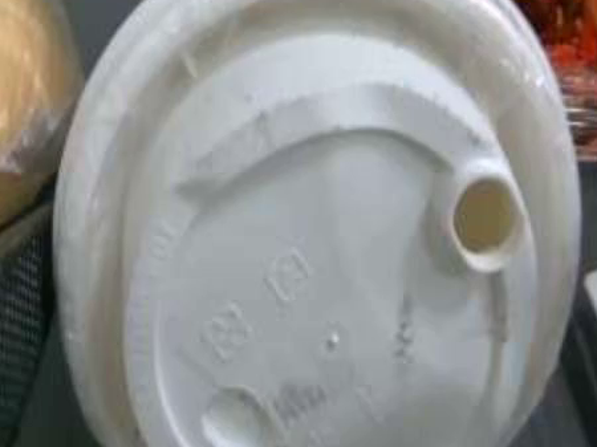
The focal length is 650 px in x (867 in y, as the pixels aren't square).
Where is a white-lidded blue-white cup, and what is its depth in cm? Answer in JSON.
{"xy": [317, 234], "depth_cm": 9.1}
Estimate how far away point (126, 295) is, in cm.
9.4
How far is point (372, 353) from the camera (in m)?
0.096
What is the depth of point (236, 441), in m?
0.100
